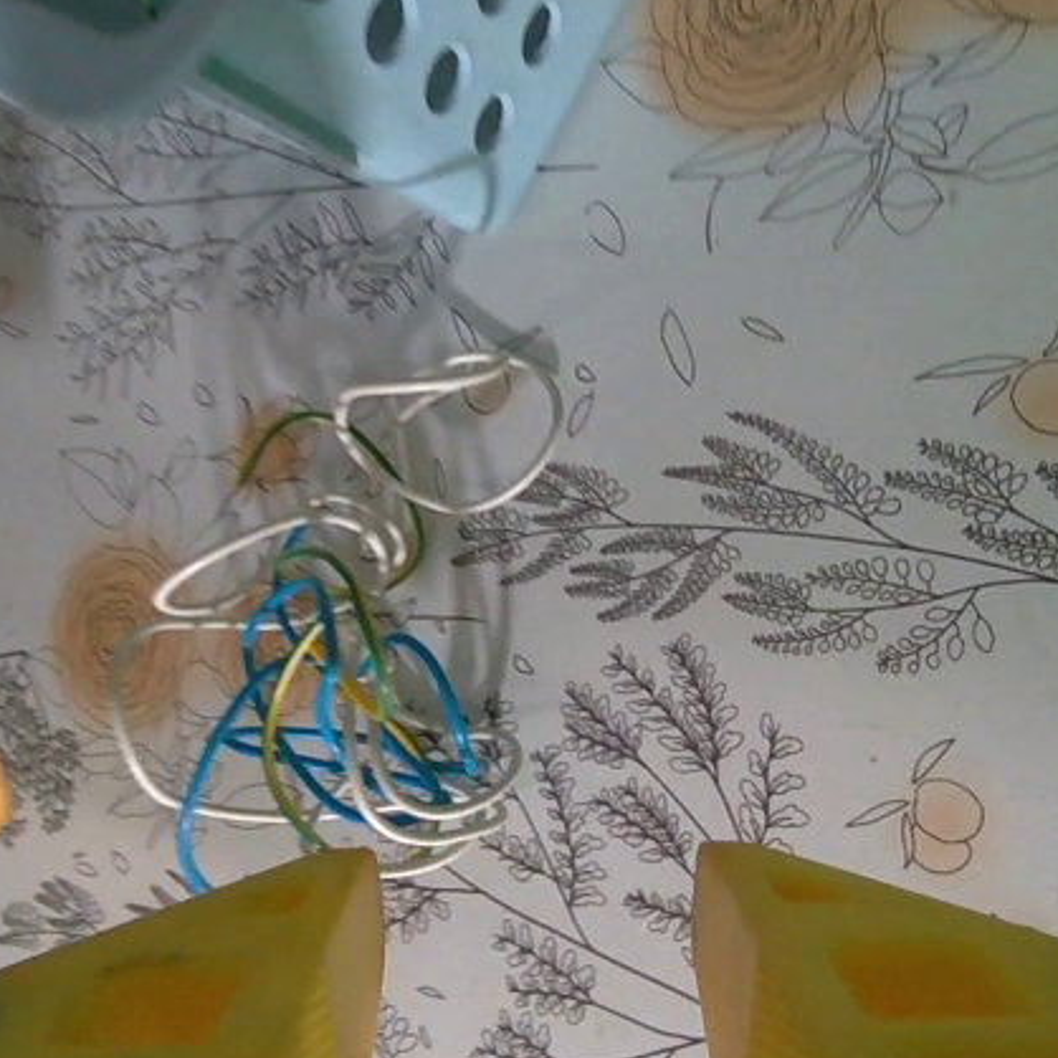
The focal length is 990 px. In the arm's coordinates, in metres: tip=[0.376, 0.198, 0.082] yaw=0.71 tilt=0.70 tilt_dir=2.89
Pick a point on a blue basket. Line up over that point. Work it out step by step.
Blue basket: pixel (444, 89)
Going straight down, the gripper lands at: (720, 790)
Offset right in the image ≈ -0.025 m
Offset up in the image ≈ 0.102 m
Image right, in the arm's axes = (cos(yaw), sin(yaw)) = (cos(0.71), sin(0.71)) = (0.758, 0.652)
Image up, in the arm's axes = (-sin(yaw), cos(yaw)) = (-0.652, 0.758)
Move = offset right · image right + offset up · image up = -0.025 · (0.758, 0.652) + 0.102 · (-0.652, 0.758) = (-0.085, 0.061) m
Goal = tip + move = (0.376, 0.198) + (-0.085, 0.061) = (0.291, 0.259) m
Distance to move = √((-0.085)² + 0.061²) = 0.105 m
Already lined up (within 0.02 m)? 0.105 ≥ 0.02, so no
